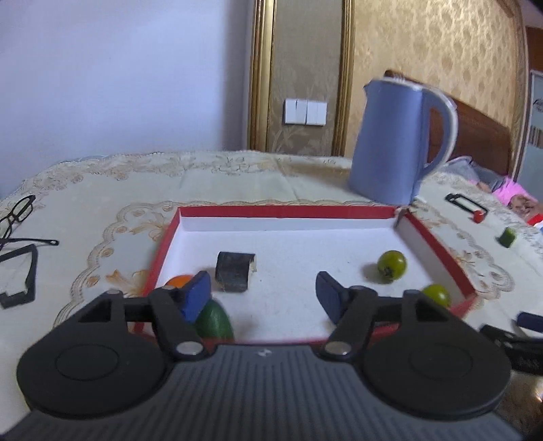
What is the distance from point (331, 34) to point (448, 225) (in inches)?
32.21

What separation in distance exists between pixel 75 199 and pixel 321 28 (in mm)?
955

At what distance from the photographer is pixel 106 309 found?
0.081m

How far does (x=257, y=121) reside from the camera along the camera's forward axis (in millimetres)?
841

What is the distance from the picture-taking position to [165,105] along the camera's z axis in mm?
812

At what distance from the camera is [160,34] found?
0.683m

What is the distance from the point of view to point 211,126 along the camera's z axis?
89.9 cm

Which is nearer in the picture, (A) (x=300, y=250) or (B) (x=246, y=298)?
(B) (x=246, y=298)

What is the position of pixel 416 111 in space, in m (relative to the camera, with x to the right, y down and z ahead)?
(0.265, -0.182, 0.359)

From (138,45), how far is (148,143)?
0.385 m

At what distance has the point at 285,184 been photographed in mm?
476

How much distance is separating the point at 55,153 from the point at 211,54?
72.6cm

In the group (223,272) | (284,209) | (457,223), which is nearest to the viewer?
(223,272)

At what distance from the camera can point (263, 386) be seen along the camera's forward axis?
4.7cm

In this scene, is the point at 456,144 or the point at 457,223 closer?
the point at 457,223

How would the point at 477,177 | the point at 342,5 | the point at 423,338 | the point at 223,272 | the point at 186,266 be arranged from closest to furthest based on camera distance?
1. the point at 423,338
2. the point at 223,272
3. the point at 186,266
4. the point at 342,5
5. the point at 477,177

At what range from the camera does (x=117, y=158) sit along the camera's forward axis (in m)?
0.584

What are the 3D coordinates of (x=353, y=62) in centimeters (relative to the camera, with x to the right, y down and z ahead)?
(35.4, -61.0, 83.9)

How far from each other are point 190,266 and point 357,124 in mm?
999

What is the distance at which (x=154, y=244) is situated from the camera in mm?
284

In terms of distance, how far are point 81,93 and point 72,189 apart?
0.560 metres

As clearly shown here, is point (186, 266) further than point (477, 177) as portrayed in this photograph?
No

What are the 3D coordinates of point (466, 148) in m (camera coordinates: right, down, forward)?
(1.262, -0.415, 1.174)
